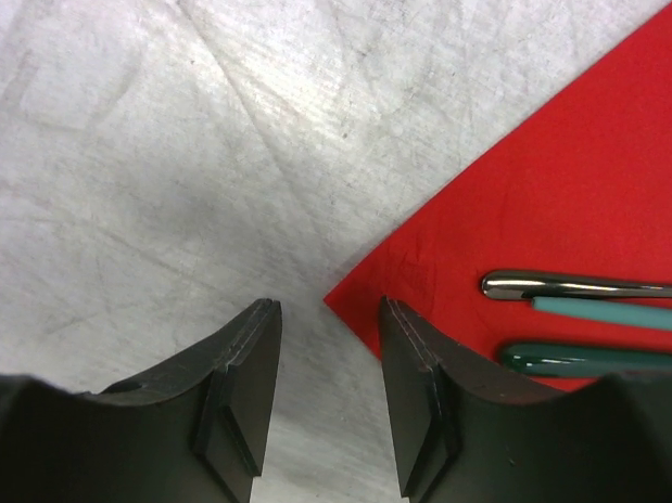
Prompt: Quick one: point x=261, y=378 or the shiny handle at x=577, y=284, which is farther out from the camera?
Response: That's the shiny handle at x=577, y=284.

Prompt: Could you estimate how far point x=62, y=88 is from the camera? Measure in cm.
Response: About 13.1 cm from the camera.

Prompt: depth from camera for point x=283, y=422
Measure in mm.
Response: 161 mm, roughly.

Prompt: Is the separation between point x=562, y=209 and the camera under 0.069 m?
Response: no

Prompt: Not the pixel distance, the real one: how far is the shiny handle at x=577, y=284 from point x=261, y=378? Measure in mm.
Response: The distance is about 118 mm.

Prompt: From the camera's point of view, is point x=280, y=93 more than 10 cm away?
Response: yes

